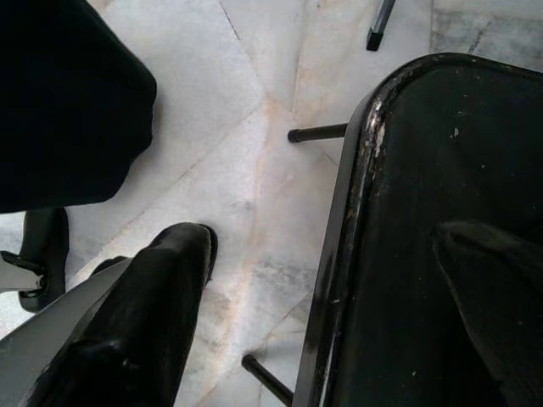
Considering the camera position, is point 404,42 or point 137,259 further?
point 404,42

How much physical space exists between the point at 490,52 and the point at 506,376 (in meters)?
0.791

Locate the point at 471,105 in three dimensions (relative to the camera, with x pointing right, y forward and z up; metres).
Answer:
(0.127, 0.218, 0.059)

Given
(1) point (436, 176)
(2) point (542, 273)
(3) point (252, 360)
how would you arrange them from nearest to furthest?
(2) point (542, 273) < (1) point (436, 176) < (3) point (252, 360)

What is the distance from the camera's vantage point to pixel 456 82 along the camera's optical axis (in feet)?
0.729

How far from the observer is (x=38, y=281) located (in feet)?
1.827

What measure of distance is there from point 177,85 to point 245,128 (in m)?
0.146

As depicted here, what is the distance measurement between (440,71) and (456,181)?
0.074 metres

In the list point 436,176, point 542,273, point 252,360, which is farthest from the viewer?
point 252,360

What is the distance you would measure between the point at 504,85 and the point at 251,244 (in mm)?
479

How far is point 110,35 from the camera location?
0.422 metres

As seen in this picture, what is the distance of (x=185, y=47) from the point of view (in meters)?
0.626

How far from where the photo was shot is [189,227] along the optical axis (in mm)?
97

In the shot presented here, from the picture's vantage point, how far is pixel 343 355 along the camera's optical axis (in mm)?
191

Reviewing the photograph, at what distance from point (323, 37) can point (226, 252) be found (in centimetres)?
44.2

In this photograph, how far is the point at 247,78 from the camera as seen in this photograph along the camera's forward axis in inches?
24.94

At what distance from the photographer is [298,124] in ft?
2.103

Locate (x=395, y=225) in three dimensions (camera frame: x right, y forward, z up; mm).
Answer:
(75, 207, -17)

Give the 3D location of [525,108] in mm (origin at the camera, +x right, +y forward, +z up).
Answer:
(171, 231, 61)

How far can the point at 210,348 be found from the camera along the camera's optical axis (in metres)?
0.631

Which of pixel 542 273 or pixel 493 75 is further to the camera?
pixel 493 75

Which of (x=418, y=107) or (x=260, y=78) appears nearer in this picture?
(x=418, y=107)

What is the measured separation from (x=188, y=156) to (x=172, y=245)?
56.9 cm
